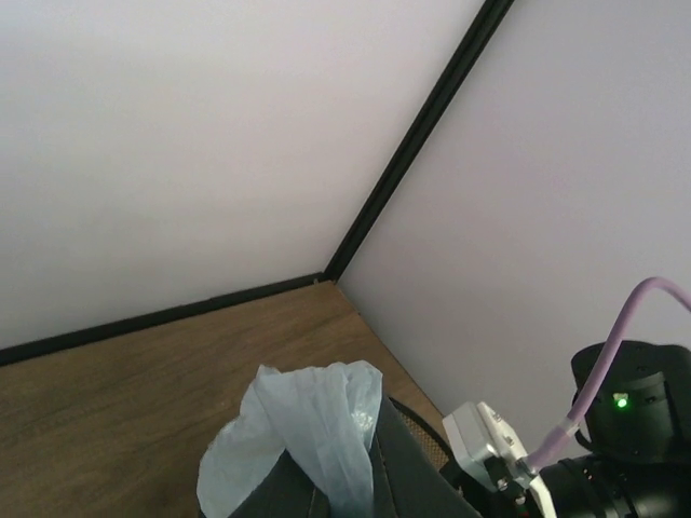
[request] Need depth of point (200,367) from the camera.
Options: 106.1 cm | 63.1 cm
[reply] 63.1 cm
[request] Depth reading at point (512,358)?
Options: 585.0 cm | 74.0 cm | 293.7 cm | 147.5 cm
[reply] 74.0 cm
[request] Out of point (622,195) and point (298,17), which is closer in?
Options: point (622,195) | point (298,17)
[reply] point (298,17)
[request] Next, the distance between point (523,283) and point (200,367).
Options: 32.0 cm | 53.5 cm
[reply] 53.5 cm
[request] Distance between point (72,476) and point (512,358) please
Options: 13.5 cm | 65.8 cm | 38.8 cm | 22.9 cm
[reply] 65.8 cm
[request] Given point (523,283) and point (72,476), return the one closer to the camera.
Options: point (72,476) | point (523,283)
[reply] point (72,476)
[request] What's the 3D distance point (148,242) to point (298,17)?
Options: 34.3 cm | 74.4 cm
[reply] 34.3 cm
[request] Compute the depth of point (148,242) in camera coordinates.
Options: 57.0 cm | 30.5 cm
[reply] 57.0 cm
